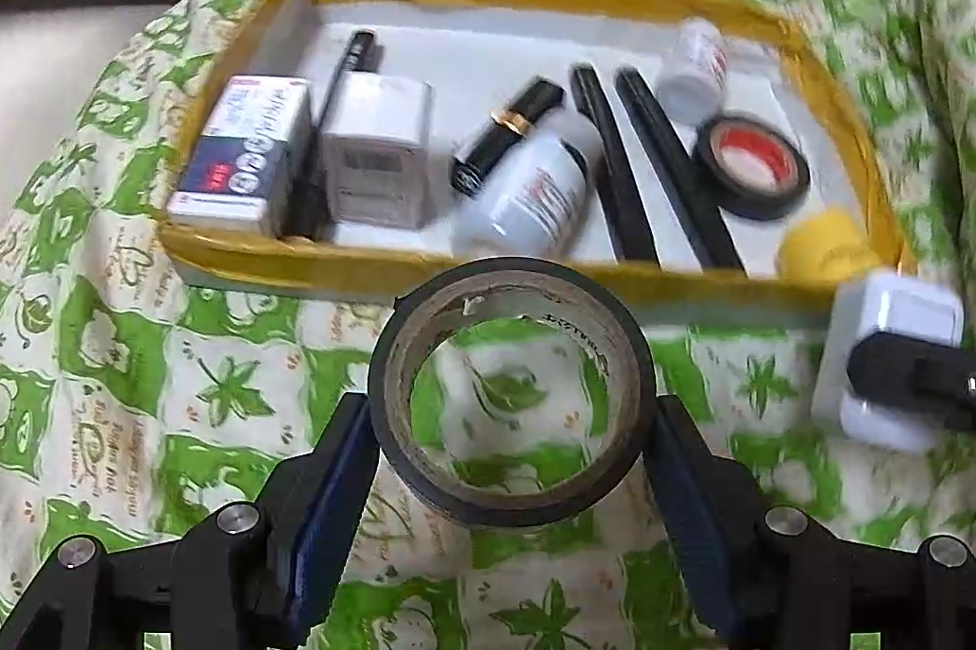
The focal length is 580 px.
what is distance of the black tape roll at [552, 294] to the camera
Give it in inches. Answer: 4.9
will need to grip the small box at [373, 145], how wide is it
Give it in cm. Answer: 3.7
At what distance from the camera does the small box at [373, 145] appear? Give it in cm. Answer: 18.9
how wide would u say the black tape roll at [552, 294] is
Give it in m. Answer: 0.058
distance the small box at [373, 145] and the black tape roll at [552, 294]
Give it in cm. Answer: 9.6
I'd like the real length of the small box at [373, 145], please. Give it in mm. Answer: 56
